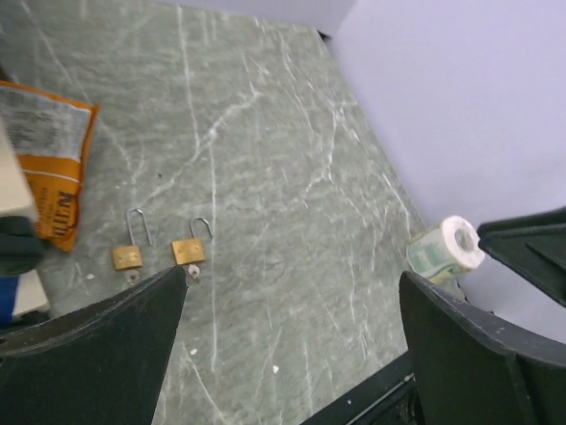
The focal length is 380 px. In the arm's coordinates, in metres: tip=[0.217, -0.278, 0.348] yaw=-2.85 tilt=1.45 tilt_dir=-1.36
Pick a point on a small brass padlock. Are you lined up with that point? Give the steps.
Small brass padlock: at (189, 251)
Going straight down, the gripper lands at: (136, 390)
Error right in the image ≈ 0.022 m
Error up in the image ≈ 0.165 m
Image right, in the arm's axes = (cos(yaw), sin(yaw)) = (cos(-2.85), sin(-2.85)) = (-0.958, -0.287)
Image up, in the arm's axes = (-sin(yaw), cos(yaw)) = (0.287, -0.958)
Move = error right × image right + error up × image up = 0.022 × (-0.958, -0.287) + 0.165 × (0.287, -0.958) = (0.026, -0.164) m
Goal = tip + move = (0.217, -0.278) + (0.026, -0.164) = (0.243, -0.442) m
Distance to move = √(0.026² + (-0.164)²) = 0.166 m
Lined up (within 0.02 m)? 0.166 ≥ 0.02, so no
